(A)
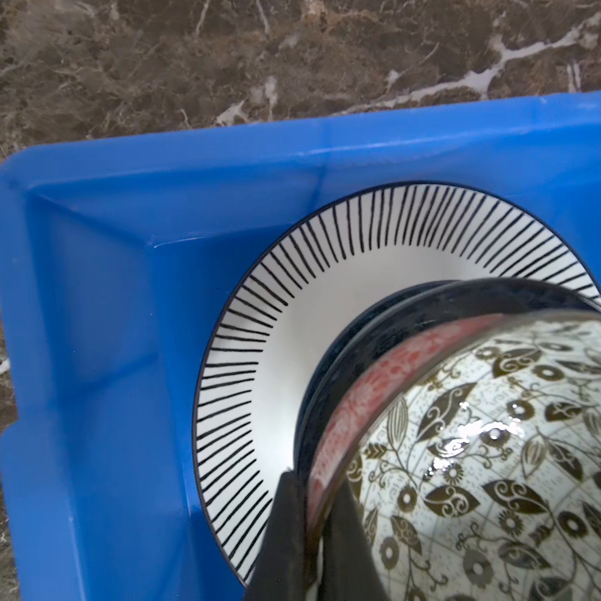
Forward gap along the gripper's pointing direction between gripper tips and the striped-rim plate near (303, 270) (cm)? 8.5
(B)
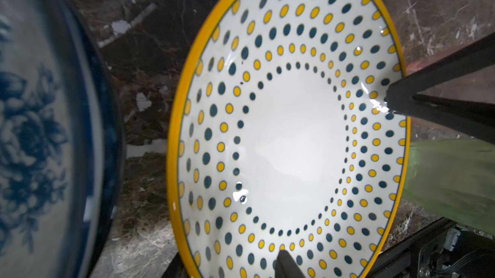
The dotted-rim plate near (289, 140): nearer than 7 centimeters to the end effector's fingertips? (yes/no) no
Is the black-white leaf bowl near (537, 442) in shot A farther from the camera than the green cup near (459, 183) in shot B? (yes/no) no
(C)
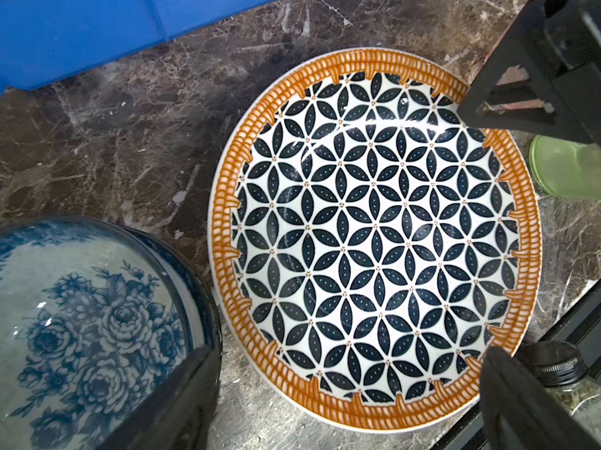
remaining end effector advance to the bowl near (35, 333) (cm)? 4.9
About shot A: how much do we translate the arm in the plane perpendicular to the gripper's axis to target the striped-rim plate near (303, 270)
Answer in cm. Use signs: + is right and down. [-0.1, -2.9]
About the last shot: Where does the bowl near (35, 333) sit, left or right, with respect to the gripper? left
